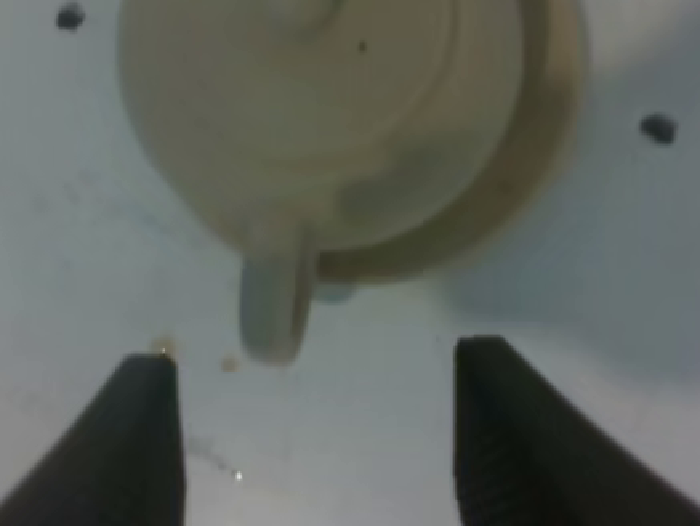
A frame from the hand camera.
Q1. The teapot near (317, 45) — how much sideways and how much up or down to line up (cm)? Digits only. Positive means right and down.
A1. [0.8, -2.1]

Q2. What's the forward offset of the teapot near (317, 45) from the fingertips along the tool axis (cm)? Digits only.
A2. 7.5

